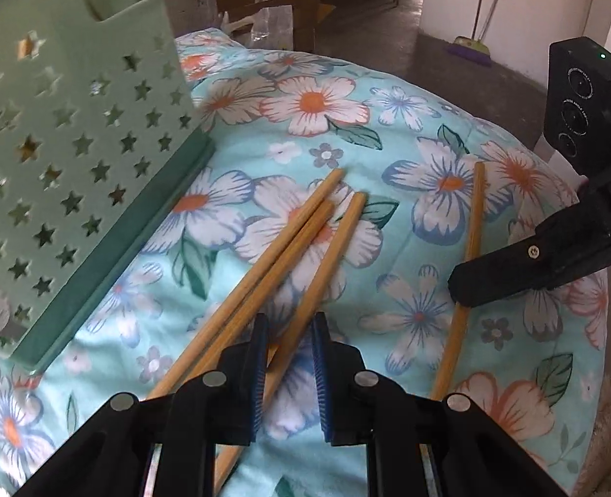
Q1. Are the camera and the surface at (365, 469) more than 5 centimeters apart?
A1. Yes

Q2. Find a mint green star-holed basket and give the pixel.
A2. (44, 171)

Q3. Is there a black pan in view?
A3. No

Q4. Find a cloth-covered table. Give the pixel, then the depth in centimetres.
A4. (408, 144), 16.9 centimeters

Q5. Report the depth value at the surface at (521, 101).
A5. 128.4 centimeters

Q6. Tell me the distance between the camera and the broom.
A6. 152.9 centimeters

